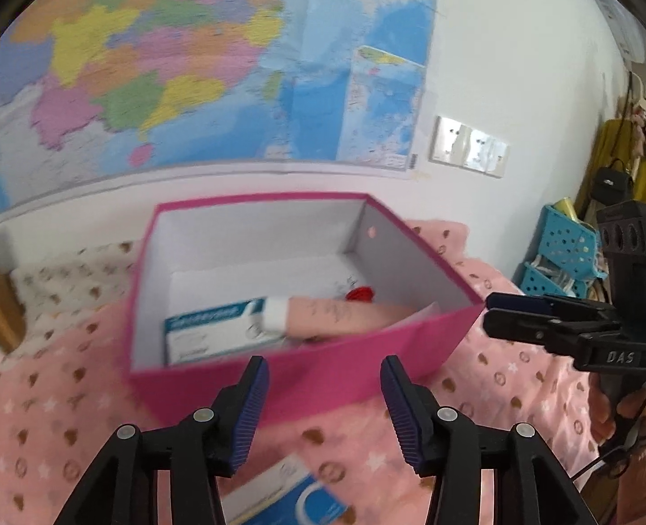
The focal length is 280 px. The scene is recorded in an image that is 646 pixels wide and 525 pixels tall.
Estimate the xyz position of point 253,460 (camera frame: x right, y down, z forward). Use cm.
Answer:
(-5.6, 15.5, 17.2)

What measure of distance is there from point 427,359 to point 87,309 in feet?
1.387

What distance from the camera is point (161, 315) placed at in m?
0.245

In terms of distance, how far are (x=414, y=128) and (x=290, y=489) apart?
0.484m

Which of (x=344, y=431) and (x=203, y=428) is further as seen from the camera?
(x=344, y=431)

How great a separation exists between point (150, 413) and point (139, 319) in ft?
0.311

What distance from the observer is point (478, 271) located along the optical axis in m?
0.479

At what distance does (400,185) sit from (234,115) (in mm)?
288

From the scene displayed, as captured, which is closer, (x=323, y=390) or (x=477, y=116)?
(x=323, y=390)

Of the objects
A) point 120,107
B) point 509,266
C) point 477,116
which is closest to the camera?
point 120,107

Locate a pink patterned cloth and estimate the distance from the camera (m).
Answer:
(503, 379), 0.264 m

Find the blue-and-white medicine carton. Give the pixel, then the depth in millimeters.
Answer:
[210,332], 250 millimeters

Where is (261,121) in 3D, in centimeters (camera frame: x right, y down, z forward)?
(-7.8, -18.3, 31.7)

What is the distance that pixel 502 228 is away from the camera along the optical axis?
629 mm

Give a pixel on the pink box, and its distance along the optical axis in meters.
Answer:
(306, 379), 0.173 meters

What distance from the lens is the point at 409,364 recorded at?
0.746 ft

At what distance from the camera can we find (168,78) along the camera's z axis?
0.238 m

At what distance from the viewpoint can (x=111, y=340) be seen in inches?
9.37

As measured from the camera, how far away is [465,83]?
0.372 meters

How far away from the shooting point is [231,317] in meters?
0.271
